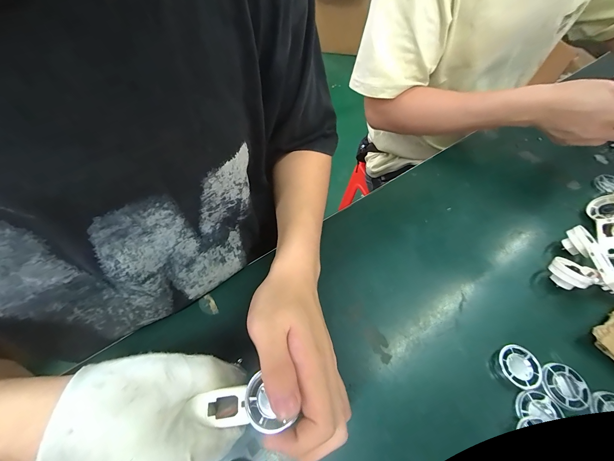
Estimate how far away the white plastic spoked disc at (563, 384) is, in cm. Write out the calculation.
Endpoints: (544, 365), (588, 408)
Physical size ≈ 5.9 cm
Size in pixels = sqrt((588 - 544)^2 + (408 - 365)^2) = 62 px
Focal length ≈ 260 px
Distance = focal length * physical size / size in pixels = 260 * 5.9 / 62 = 24.7 cm
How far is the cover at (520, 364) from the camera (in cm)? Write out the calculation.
Endpoints: (520, 346), (520, 388)
Physical size ≈ 4.2 cm
Size in pixels = 388 - 346 = 42 px
Distance = focal length * physical size / size in pixels = 260 * 4.2 / 42 = 26.0 cm
